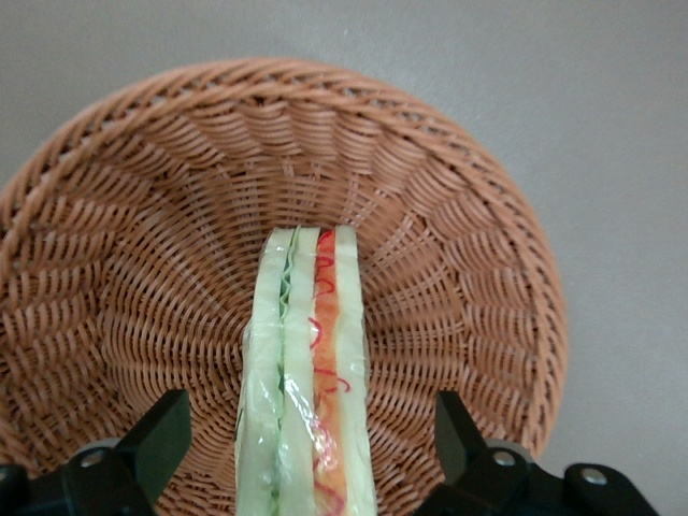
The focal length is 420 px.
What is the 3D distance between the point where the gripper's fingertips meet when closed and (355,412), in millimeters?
17

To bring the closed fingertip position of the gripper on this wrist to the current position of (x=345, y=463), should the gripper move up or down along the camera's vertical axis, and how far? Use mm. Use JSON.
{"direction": "down", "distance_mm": 22}

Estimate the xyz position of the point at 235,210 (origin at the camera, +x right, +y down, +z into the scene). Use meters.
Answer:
(-0.062, -0.030, 0.232)

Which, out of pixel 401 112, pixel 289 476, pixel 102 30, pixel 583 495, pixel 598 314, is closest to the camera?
pixel 583 495

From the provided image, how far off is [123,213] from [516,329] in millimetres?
219

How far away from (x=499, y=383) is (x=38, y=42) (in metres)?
0.31

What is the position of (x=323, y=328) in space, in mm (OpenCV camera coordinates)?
(-10, 28, 183)

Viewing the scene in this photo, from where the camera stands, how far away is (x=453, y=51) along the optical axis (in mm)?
221

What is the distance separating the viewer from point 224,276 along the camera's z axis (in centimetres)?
24.0

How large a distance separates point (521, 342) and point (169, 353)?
19.7cm

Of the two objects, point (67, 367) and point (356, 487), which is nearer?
point (356, 487)

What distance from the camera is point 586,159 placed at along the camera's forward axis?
0.23 m

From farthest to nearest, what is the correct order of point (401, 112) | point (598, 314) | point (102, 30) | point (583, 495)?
point (598, 314), point (102, 30), point (401, 112), point (583, 495)

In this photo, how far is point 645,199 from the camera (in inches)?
9.43

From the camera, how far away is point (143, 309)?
24.0 centimetres

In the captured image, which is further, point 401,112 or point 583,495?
point 401,112

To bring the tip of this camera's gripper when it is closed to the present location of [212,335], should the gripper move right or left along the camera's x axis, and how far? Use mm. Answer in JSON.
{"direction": "left", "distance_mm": 68}

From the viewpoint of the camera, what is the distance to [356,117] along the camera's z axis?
0.19 meters

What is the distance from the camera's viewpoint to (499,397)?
0.23 metres

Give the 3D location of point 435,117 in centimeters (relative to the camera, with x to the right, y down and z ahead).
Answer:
(3.9, -6.4, 18.1)

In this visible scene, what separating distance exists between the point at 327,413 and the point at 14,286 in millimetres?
165

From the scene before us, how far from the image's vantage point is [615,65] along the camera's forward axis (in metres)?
0.22

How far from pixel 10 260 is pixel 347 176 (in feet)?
0.55

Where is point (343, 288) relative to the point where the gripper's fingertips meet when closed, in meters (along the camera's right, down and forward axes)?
(0.010, -0.041, 0.035)

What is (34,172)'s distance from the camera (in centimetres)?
18.0

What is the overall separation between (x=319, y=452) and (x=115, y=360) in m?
0.16
